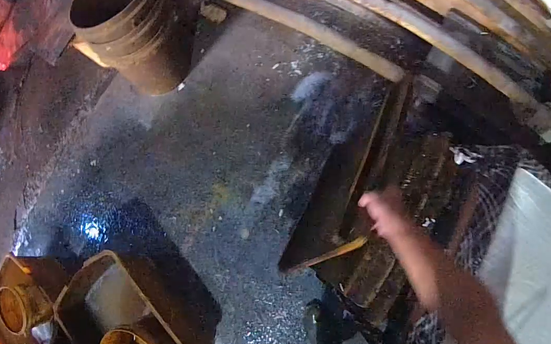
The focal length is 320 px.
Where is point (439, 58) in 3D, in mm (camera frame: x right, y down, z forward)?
(587, -430, 1018)

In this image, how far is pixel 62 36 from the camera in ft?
3.200

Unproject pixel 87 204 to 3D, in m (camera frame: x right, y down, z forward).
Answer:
(-0.847, 0.130, 1.254)

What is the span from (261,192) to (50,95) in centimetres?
127.0

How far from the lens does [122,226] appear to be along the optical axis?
4.039 ft

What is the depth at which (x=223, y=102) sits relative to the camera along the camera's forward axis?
1.303 m

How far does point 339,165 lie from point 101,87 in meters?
1.169

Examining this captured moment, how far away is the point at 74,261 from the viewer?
1.207 meters

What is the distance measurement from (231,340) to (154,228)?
0.541m

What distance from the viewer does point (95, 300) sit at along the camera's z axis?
1059mm

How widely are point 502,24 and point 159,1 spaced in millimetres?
1163

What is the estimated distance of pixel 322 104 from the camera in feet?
4.202

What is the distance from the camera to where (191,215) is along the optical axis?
4.062ft

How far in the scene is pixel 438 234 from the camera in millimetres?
679

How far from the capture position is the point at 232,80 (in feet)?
4.298

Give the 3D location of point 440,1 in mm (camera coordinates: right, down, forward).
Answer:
(651, -724, 1060)

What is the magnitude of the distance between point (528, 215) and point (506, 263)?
0.408ft

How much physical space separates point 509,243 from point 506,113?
1.993 ft
